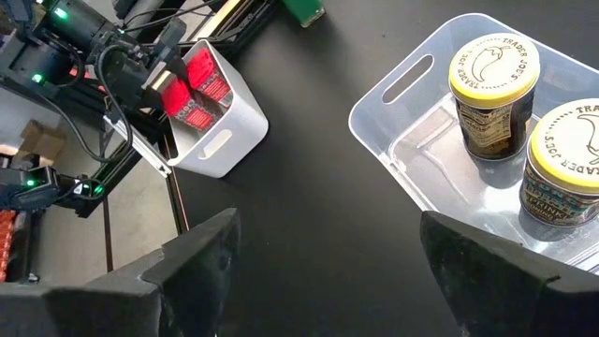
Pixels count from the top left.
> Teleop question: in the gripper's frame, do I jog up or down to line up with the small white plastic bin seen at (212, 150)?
To aim directly at the small white plastic bin seen at (212, 150), the end effector must shift, in its own frame, down.
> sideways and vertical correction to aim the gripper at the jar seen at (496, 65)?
Translate 10.9 cm to the right and 5.2 cm up.
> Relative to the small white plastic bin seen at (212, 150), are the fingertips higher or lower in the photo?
In the photo, the fingertips appear lower than the small white plastic bin seen at (212, 150).
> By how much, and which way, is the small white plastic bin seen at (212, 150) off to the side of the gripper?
I'd say 13.2 cm to the left.
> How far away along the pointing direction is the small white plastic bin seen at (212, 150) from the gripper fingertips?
29.4 cm.
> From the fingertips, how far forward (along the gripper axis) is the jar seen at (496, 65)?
10.2 cm or so.
